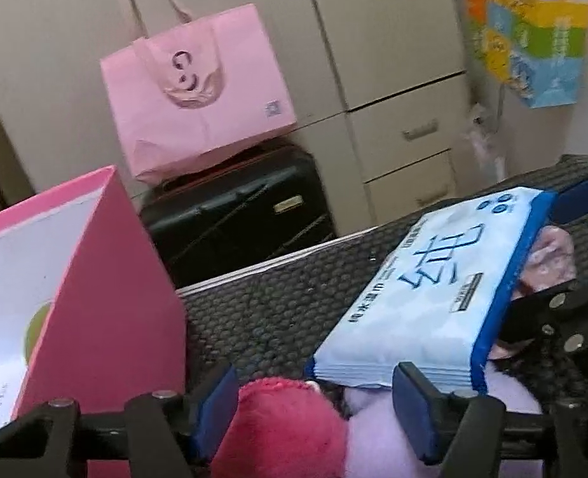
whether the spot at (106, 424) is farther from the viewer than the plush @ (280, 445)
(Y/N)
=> N
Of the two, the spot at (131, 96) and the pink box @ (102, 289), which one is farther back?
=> It would be the spot at (131, 96).
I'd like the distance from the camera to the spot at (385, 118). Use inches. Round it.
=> It's 43 inches away.
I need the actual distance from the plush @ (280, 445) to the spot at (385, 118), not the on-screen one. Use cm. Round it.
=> The distance is about 103 centimeters.
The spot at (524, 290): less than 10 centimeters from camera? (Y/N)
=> N
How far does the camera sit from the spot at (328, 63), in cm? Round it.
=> About 99 centimeters from the camera.
